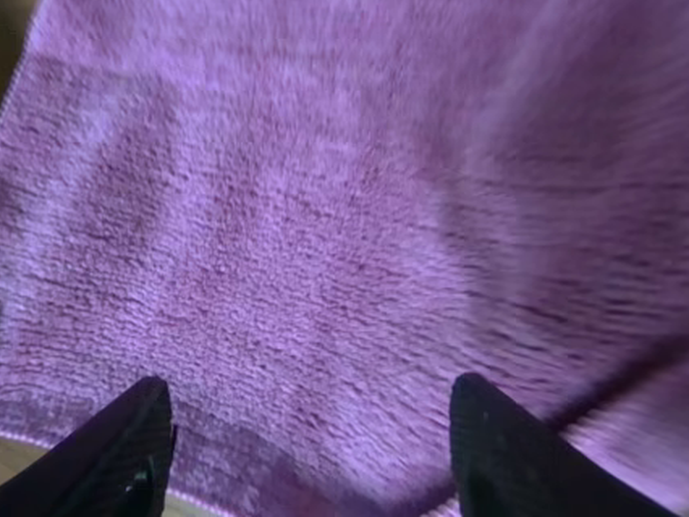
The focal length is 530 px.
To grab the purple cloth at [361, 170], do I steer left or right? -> Right.
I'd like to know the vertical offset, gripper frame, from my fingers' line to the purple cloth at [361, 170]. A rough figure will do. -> Looks like 0.02 m up.
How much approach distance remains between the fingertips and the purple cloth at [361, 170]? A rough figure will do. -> Roughly 0.08 m ahead of the tips.
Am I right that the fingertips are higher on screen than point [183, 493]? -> Yes.
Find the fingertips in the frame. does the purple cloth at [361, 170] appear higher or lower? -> In the frame, the purple cloth at [361, 170] appears higher than the fingertips.
